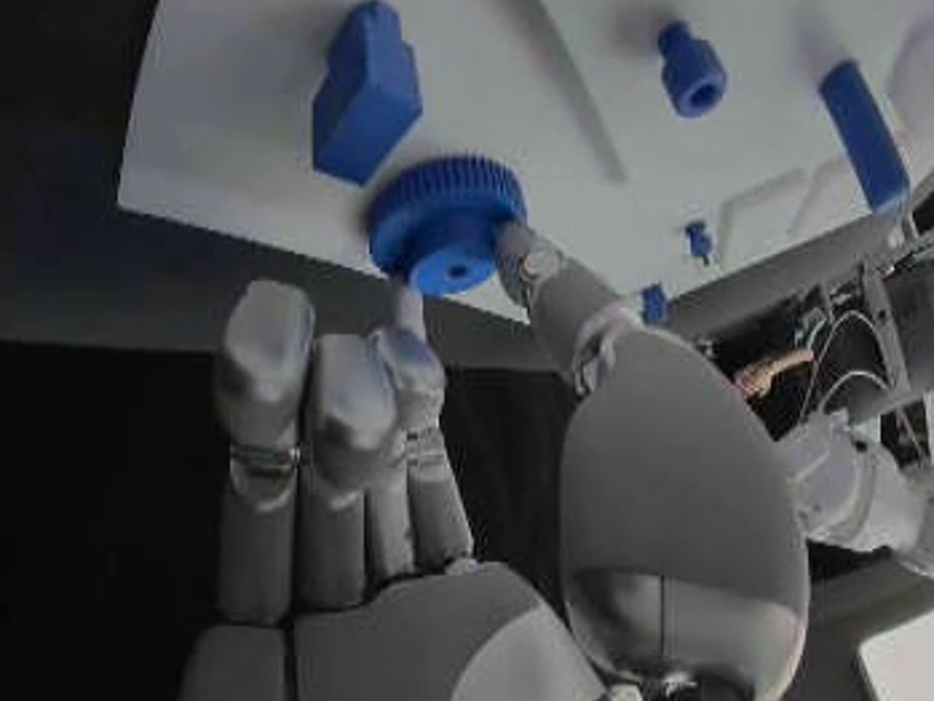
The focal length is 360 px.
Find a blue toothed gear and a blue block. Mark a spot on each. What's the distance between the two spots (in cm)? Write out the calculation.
Blue toothed gear: at (434, 226), depth ~ 11.5 cm
Blue block: at (367, 94), depth ~ 5.2 cm
Offset across the image ~ 0.4 cm
Depth offset = 11.5 - 5.2 = 6.3 cm
Straight-line distance = sqrt(offset across the image**2 + depth offset**2) = sqrt(0.4**2 + 6.3**2) = 6.3 cm
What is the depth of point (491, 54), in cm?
7.7
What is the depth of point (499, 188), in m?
0.111
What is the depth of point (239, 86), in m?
0.066
